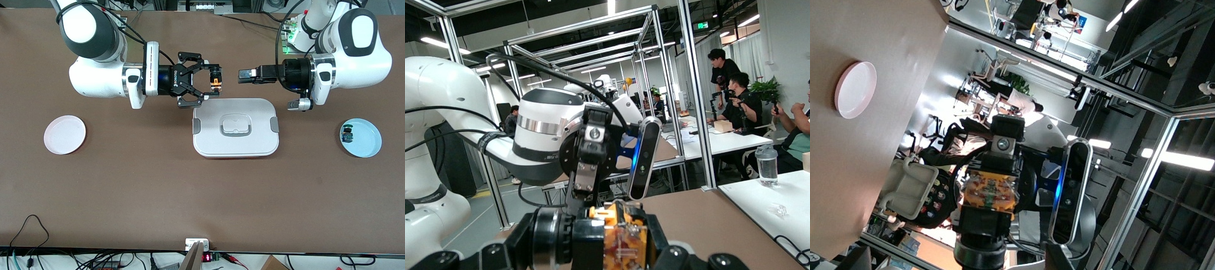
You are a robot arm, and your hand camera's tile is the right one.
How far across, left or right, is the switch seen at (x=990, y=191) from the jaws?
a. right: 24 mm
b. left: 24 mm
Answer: a.
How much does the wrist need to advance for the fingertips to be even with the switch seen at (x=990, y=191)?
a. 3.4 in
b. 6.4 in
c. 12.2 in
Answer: b.
